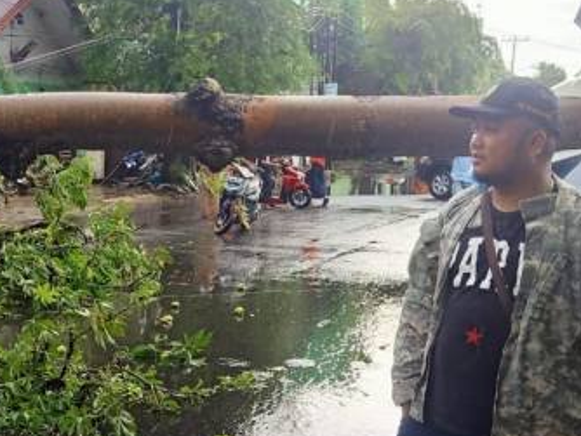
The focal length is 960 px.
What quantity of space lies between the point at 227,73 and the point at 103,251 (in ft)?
61.4

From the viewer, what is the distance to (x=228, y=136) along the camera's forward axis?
520cm

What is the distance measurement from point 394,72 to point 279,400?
43.4 metres

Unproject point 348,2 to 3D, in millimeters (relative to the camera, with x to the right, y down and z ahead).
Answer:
(2855, -10863, 49717)

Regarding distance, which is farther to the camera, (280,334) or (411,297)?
(280,334)

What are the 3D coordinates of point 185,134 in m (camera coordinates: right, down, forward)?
(-0.57, -0.45, 5.22)

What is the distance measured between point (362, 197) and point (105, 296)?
23216 mm

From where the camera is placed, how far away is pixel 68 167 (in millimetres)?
8542

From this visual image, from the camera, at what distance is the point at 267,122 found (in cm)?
524

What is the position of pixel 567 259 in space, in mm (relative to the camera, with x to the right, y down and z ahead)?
(799, 124, 2904)

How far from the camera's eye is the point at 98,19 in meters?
28.8

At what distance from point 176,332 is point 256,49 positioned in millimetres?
20132

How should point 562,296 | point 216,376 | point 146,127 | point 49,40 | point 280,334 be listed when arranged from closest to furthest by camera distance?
point 562,296 → point 146,127 → point 216,376 → point 280,334 → point 49,40

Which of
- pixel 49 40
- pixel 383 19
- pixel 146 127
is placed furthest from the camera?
pixel 383 19

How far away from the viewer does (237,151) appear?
5.26m

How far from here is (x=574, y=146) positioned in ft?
18.7

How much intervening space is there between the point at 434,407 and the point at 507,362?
28 centimetres

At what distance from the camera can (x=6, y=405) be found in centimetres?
555

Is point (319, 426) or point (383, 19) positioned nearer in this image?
point (319, 426)

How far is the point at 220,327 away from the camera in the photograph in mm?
8693

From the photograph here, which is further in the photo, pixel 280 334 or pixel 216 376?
pixel 280 334

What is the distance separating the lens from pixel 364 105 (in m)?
5.40

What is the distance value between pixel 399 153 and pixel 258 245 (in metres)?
10.3
